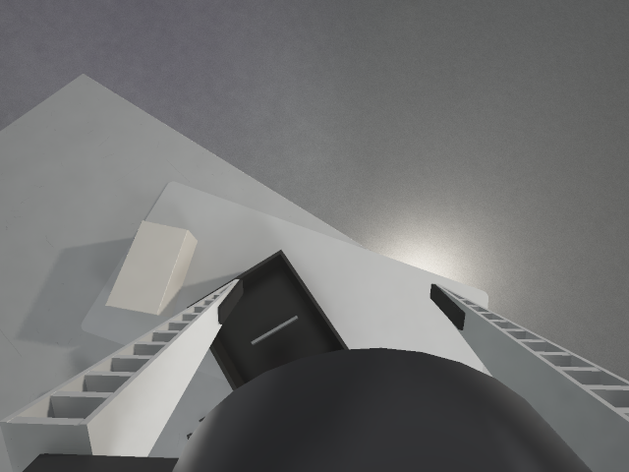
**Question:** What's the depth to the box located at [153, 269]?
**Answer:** 39.2 centimetres.

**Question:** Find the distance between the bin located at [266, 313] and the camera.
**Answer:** 44.1 centimetres.

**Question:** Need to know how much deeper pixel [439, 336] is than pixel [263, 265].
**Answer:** 6.5 centimetres.

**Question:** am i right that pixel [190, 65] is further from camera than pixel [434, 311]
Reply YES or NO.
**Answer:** YES.

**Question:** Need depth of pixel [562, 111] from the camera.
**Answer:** 196.1 centimetres.

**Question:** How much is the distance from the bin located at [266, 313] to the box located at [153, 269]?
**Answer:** 17.8 centimetres.

